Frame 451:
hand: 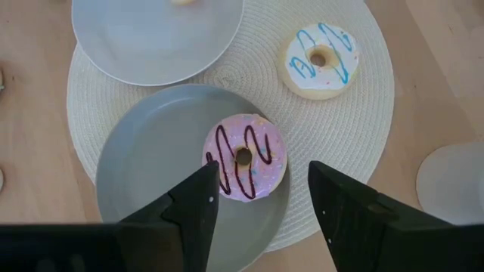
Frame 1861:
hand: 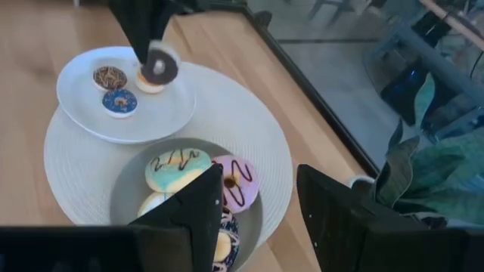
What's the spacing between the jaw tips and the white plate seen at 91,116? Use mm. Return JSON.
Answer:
{"answer_mm": 324}
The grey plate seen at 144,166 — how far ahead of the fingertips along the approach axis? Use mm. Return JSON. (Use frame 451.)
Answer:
{"answer_mm": 131}
